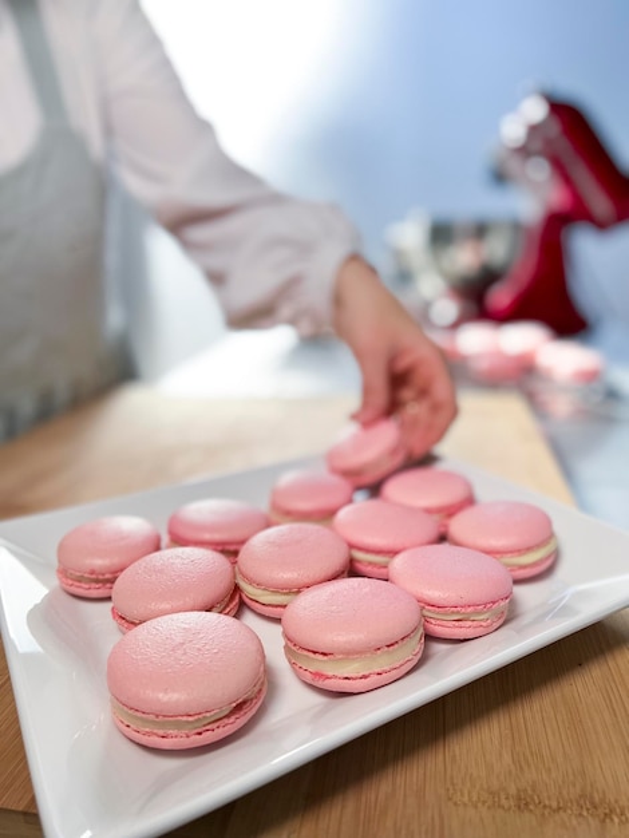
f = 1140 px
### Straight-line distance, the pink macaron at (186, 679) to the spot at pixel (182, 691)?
0.5 centimeters

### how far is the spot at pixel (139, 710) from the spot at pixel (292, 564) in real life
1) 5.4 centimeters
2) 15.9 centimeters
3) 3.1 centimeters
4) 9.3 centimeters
4) 9.3 centimeters

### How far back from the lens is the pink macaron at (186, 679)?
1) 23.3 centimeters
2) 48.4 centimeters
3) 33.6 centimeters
3) 33.6 centimeters

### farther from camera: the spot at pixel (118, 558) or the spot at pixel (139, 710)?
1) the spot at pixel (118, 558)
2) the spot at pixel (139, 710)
1) the spot at pixel (118, 558)

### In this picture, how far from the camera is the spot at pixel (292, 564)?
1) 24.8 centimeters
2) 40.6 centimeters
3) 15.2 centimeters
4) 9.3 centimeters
2) 40.6 centimeters

